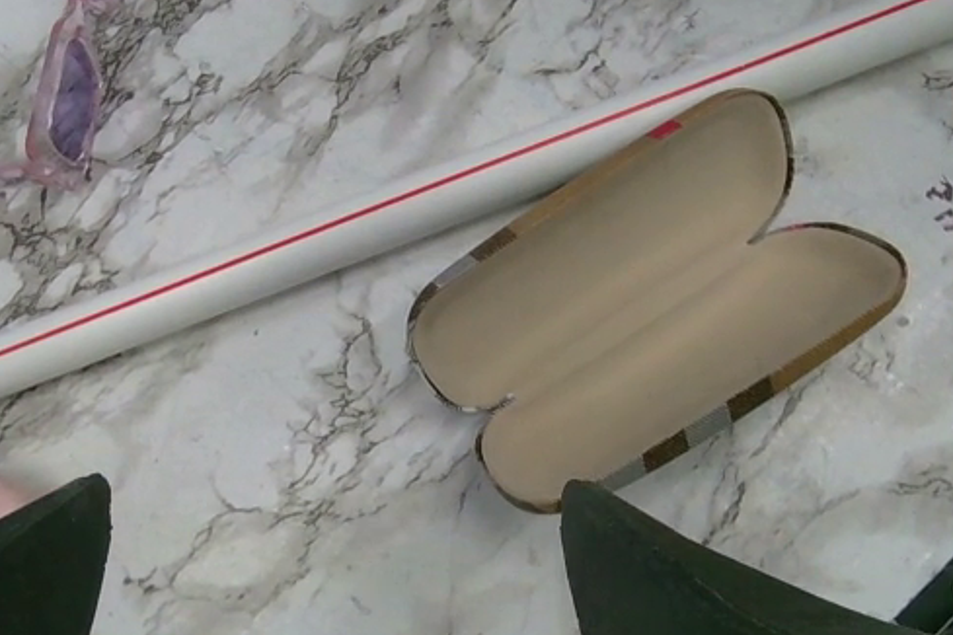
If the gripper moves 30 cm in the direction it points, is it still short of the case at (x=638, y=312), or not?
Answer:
No.
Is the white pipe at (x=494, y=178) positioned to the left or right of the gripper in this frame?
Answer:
right
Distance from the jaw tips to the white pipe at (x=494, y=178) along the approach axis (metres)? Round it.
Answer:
0.17
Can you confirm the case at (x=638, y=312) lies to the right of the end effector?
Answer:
Yes.
